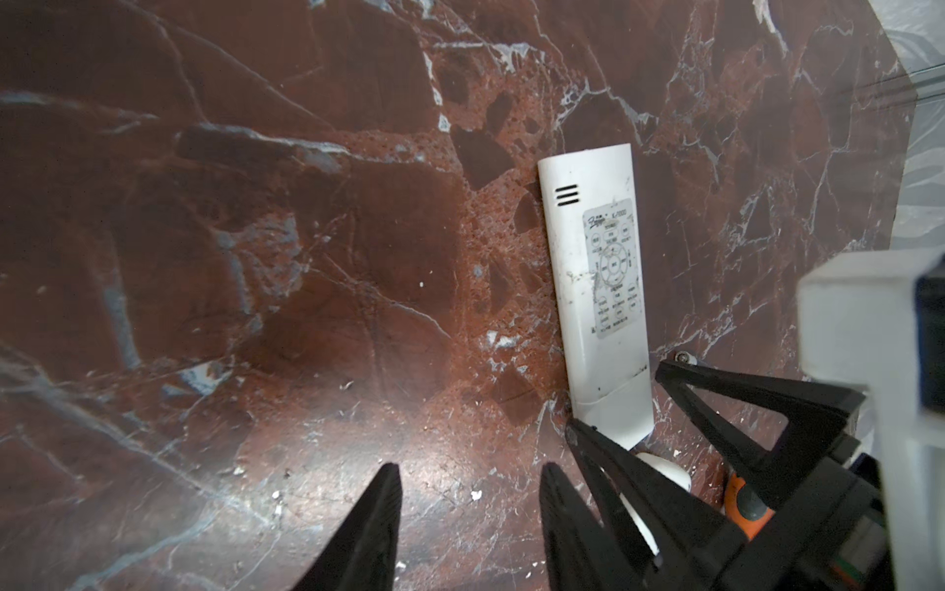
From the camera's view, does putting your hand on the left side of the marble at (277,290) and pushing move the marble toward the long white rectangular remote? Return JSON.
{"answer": "yes"}
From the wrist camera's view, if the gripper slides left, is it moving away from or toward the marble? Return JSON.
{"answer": "toward"}
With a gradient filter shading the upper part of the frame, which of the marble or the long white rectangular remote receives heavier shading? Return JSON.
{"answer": "the long white rectangular remote"}
